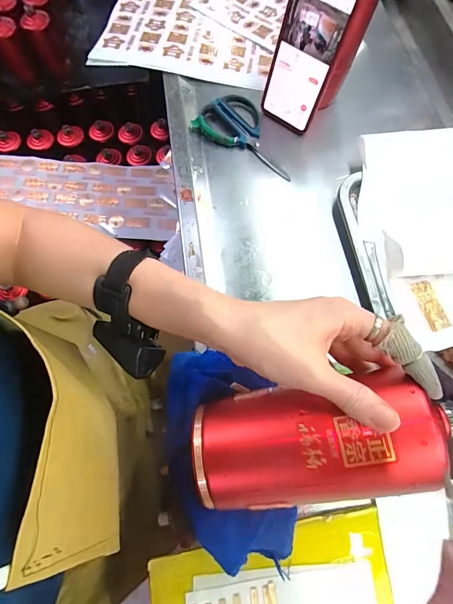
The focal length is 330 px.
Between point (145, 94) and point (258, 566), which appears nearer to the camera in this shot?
point (258, 566)

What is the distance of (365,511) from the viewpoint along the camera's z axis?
32.6 cm

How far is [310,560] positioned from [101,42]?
2.359 ft

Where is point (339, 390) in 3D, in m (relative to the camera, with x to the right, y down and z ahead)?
(0.071, 0.055, 0.214)

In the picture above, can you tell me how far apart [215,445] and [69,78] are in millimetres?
1171

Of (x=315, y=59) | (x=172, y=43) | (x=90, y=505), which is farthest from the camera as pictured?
(x=172, y=43)

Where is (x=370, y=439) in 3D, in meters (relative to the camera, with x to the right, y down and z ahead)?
(0.093, 0.088, 0.221)

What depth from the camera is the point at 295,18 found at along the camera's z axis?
1.256ft

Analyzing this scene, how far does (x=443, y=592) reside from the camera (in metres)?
0.148

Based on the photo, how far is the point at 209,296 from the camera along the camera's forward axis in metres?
0.244

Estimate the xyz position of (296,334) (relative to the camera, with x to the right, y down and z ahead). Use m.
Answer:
(0.046, 0.021, 0.222)

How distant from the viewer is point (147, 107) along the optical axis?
1064 mm

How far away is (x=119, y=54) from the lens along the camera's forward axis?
19.98 inches

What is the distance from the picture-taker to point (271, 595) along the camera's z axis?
0.301m

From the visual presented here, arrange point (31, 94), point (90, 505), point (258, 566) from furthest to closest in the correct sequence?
1. point (31, 94)
2. point (258, 566)
3. point (90, 505)

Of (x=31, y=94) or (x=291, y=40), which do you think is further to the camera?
(x=31, y=94)

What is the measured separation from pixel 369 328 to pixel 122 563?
1.280 feet

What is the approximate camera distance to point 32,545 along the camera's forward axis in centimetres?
17.3

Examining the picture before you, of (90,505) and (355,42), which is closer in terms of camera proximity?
(90,505)

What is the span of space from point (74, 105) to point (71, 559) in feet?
3.951

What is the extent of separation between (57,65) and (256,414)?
3.834 feet

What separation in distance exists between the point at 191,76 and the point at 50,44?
2.298ft

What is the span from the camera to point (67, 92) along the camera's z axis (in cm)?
101.7
